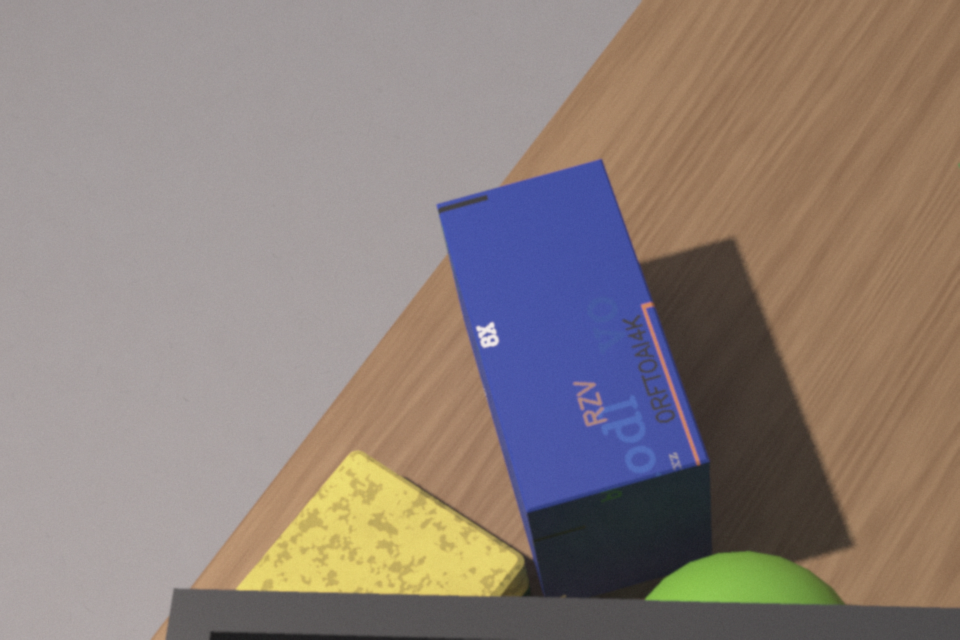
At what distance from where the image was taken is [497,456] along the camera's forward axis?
2.260 ft

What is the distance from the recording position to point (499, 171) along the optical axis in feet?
6.03

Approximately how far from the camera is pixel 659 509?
0.61 meters

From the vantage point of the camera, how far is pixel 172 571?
166.1 cm

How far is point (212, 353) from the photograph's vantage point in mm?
1769

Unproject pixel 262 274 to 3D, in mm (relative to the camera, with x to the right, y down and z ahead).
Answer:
(-203, -43, 1807)

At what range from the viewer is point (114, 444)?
173.2 cm

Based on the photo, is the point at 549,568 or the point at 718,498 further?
the point at 718,498

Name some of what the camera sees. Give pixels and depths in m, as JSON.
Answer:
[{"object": "box", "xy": [579, 382], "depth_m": 0.611}]

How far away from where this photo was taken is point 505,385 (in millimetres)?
613

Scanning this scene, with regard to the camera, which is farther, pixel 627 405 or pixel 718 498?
pixel 718 498

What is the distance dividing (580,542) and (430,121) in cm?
128.8

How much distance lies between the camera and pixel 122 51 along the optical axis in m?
1.97

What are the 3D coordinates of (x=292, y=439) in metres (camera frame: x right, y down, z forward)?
(-0.166, 0.106, 1.714)

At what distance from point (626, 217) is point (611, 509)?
0.539ft

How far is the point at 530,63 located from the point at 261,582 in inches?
51.43

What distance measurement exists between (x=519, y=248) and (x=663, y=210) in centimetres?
11.2

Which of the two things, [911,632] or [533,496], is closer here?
[911,632]
